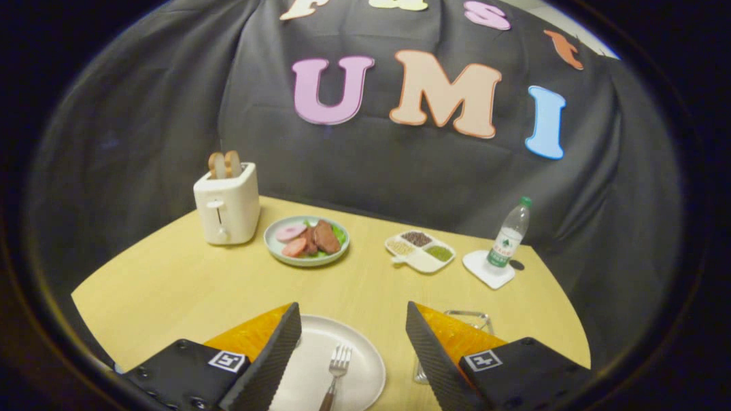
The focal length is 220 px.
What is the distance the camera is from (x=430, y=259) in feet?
1.741

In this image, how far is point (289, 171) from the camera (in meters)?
0.838

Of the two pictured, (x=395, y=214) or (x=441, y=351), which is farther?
(x=395, y=214)

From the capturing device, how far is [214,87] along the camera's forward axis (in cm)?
65.5

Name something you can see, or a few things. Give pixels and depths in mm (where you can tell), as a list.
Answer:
- wire cutlery holder (468, 318)
- fork (331, 388)
- white plate (356, 380): 210 mm
- white toaster (227, 203): 432 mm
- water bottle (508, 237)

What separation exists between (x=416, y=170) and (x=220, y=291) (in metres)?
0.693

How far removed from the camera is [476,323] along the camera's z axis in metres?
0.338

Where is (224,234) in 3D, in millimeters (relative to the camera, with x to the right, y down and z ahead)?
(-332, 72, 448)

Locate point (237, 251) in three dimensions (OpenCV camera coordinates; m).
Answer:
(-0.312, 0.123, 0.470)

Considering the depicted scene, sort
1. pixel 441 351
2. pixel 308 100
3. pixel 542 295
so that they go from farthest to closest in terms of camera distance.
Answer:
1. pixel 308 100
2. pixel 542 295
3. pixel 441 351

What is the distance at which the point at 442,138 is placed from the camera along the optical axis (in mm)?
681

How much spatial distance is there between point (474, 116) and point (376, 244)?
57.5cm

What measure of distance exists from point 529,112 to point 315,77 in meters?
0.772

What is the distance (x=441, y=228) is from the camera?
800 millimetres

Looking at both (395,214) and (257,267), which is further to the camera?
(395,214)

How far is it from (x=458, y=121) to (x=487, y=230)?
0.468m

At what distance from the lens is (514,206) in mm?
698

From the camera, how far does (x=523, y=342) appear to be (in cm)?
6.1
